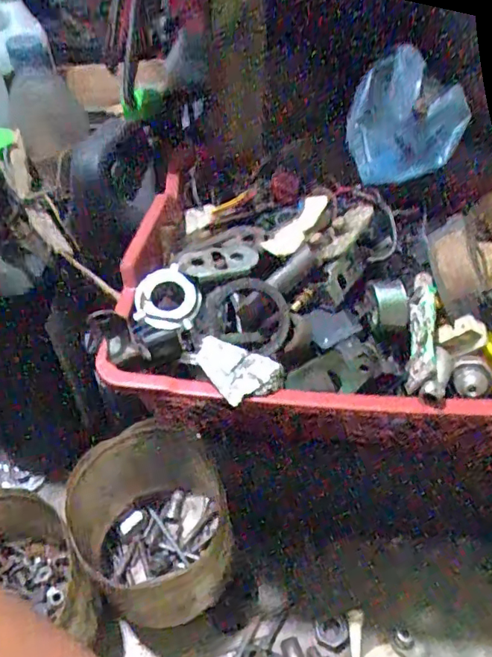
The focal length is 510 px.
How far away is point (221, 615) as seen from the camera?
0.48 m

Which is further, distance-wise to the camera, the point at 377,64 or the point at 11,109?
the point at 11,109

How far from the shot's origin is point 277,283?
0.33 metres

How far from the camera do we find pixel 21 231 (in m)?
0.45

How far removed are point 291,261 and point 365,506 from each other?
300 millimetres

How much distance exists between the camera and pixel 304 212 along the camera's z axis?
1.129ft

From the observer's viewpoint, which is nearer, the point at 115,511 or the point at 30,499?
the point at 30,499

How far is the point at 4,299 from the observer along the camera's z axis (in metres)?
0.49

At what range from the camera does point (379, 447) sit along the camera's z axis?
51.6 centimetres

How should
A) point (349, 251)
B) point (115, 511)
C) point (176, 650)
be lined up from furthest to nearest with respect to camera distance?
point (115, 511), point (176, 650), point (349, 251)

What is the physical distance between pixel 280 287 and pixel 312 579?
31.3cm

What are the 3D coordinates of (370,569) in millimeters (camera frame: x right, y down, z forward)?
(119, 230, 489)

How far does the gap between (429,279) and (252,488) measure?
11.31 inches

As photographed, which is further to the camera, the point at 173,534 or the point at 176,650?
the point at 173,534

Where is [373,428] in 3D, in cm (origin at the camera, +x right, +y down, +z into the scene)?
(12.8, 10.1, 51.6)

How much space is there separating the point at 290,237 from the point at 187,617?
37.1 cm

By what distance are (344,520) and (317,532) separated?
3.0 cm

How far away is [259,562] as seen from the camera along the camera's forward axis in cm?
49.7

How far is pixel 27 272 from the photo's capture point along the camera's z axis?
1.554 ft

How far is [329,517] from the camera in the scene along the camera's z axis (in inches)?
19.85

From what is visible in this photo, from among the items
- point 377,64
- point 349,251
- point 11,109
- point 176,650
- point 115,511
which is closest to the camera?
point 349,251

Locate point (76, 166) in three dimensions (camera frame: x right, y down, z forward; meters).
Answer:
(-0.145, -0.138, 0.438)

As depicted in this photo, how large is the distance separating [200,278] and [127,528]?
1.067ft
